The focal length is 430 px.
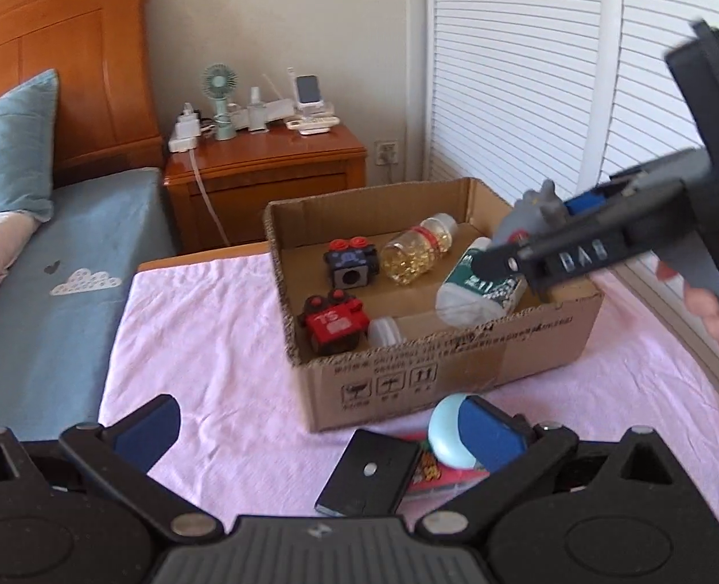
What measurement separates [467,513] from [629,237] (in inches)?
5.37

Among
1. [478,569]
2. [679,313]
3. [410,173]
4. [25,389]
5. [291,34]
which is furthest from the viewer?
[410,173]

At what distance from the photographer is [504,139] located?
3.167 ft

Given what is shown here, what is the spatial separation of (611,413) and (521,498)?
12.05 inches

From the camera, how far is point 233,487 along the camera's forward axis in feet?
0.866

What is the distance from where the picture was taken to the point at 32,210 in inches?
27.88

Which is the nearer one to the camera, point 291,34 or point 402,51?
point 291,34

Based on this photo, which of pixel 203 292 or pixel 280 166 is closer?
pixel 203 292

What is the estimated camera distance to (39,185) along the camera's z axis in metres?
0.741

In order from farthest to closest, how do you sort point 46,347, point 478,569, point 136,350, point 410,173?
1. point 410,173
2. point 46,347
3. point 136,350
4. point 478,569

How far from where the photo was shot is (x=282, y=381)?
0.342 metres

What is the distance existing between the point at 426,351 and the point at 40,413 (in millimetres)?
442

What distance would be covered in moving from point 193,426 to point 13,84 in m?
1.120

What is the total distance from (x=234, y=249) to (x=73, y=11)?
3.043 ft

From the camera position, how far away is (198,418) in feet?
1.013

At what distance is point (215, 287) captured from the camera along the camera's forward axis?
44.2 cm

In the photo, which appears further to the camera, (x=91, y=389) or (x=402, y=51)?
(x=402, y=51)

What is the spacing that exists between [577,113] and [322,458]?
76.1 centimetres

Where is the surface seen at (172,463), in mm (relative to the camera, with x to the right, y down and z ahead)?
(-136, 127, 275)

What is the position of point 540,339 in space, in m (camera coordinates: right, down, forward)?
(0.139, 0.036, 0.306)

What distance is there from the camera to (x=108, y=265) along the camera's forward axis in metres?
0.636

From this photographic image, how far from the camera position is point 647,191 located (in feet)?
0.524

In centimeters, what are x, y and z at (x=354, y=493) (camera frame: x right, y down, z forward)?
(-0.1, 12.6, 24.9)
